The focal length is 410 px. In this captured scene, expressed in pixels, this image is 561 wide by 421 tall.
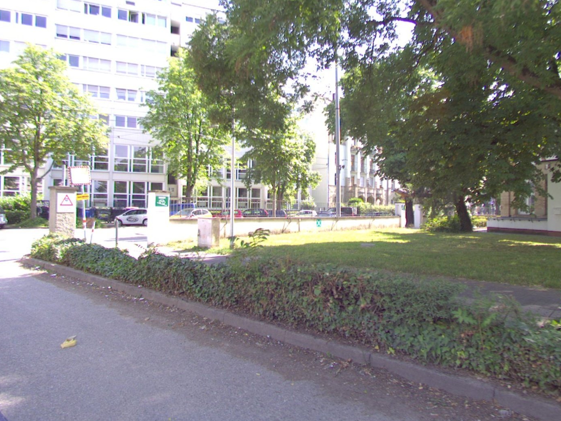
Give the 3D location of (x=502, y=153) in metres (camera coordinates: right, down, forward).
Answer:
(6.21, -1.55, 11.07)

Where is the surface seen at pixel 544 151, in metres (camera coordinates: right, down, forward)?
(6.59, -1.42, 9.82)

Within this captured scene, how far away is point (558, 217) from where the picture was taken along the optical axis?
1963cm

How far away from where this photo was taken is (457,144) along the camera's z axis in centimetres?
1174

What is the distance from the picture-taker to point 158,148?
3978 cm

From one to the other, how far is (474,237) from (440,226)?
373 centimetres

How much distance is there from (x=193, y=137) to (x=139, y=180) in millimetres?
7452

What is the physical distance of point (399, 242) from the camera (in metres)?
15.9

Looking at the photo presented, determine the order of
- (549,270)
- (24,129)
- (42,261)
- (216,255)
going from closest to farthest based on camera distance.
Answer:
(549,270) < (42,261) < (216,255) < (24,129)

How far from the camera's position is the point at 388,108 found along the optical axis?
40.0ft

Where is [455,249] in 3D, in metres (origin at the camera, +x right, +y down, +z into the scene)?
(5.43, 1.17, 12.35)

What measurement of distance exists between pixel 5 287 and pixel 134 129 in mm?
39095

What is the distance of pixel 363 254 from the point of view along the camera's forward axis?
1077cm

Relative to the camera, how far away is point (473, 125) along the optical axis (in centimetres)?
1129

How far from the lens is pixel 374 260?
9.58 metres

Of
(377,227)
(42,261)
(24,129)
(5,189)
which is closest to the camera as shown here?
(42,261)

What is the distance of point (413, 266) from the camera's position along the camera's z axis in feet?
27.3

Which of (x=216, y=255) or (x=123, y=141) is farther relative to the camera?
(x=123, y=141)

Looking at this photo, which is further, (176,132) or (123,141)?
(123,141)

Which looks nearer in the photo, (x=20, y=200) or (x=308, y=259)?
(x=308, y=259)

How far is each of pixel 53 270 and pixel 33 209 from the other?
24890 millimetres

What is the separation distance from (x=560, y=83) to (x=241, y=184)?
47.8m

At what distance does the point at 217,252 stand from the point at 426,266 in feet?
20.4
